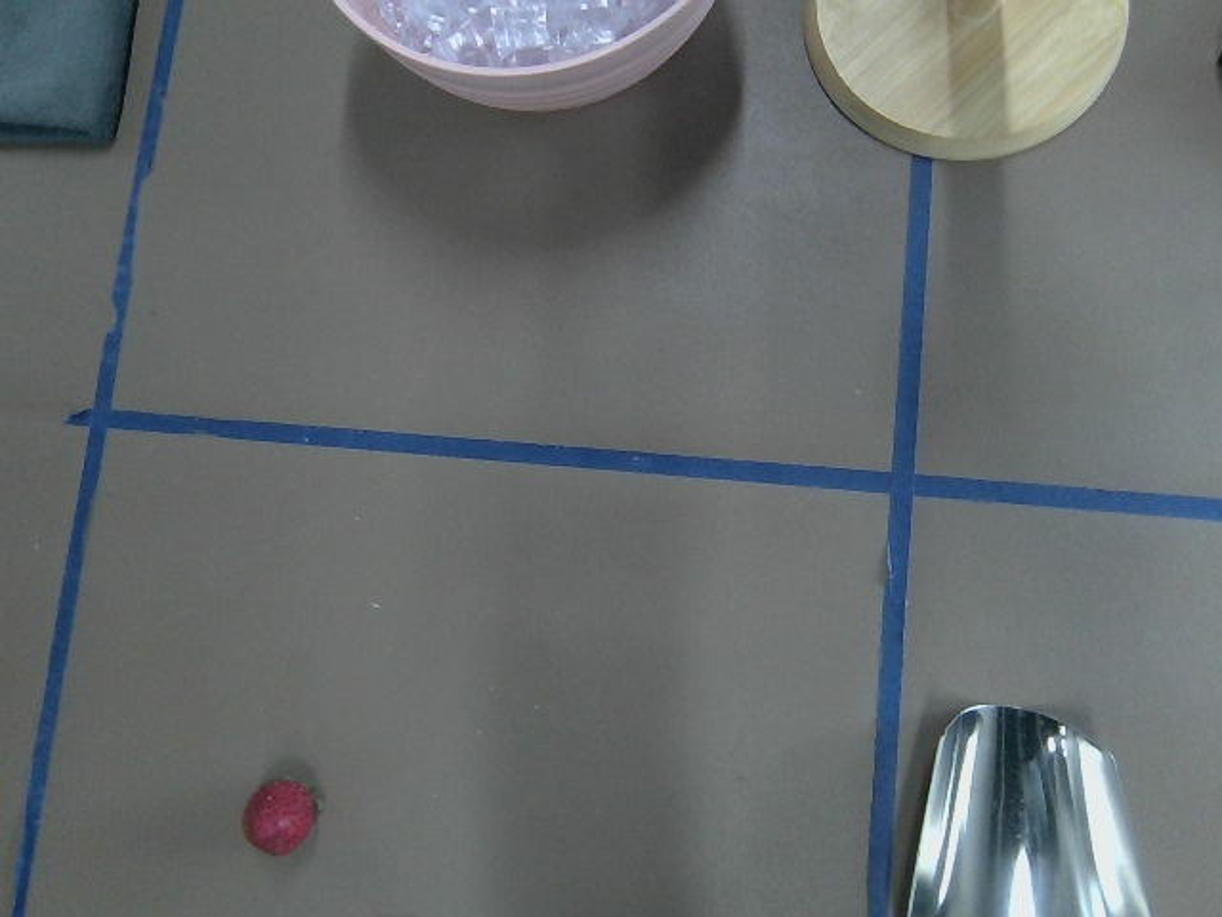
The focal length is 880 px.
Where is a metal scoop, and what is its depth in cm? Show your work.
Position in the image: (1024, 831)
Opposite edges: (927, 811), (1123, 811)
Size in the image = 1123 - 927 = 196 px
Real size ≈ 8.0 cm
Distance from the camera = focal length * real size / size in the image = 880 * 8.0 / 196 = 35.9 cm
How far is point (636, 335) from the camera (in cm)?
42.5
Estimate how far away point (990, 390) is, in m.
0.40
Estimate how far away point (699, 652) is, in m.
0.40
